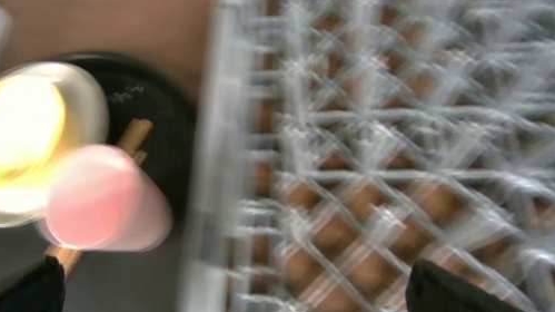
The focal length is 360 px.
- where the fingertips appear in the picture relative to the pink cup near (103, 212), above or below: Below.
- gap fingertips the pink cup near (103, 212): 180 mm.
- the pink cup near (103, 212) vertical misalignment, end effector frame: 76 mm down.
